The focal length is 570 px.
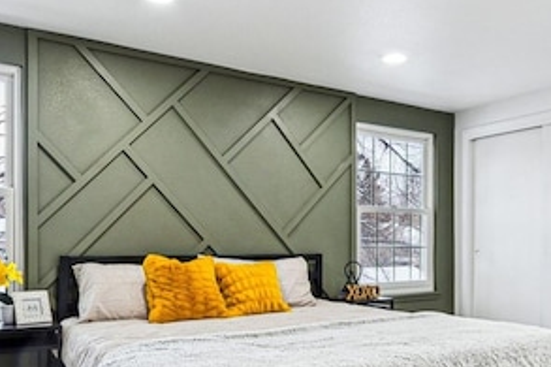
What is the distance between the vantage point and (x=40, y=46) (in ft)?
12.4

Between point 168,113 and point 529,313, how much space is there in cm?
361

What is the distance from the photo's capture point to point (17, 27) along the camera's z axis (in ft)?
12.3

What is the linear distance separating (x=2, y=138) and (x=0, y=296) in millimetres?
1018

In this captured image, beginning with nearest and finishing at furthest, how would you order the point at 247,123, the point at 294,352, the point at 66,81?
the point at 294,352, the point at 66,81, the point at 247,123

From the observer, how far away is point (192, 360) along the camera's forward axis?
2.16m

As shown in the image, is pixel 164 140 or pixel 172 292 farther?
pixel 164 140

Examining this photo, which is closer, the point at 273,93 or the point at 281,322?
the point at 281,322

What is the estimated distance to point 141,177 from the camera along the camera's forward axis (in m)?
4.04

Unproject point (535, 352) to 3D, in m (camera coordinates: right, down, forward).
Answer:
(1.20, 0.78, 2.53)

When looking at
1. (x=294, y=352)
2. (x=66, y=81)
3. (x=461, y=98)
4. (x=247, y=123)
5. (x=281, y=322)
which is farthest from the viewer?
(x=461, y=98)

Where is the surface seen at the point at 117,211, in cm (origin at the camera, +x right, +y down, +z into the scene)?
(-106, 20, 392)

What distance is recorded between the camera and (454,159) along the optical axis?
233 inches

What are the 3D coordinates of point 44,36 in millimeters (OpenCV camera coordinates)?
(-1441, -901, 3782)

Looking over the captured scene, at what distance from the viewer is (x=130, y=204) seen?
397cm

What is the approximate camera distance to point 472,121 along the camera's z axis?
5.73 metres

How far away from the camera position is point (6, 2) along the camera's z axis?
3.39 metres

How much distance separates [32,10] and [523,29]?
9.73ft

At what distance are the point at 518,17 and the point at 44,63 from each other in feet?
9.63

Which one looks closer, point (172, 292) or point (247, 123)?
point (172, 292)

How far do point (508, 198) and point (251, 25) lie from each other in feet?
10.2

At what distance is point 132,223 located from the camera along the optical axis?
13.1ft

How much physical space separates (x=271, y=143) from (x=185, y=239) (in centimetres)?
108
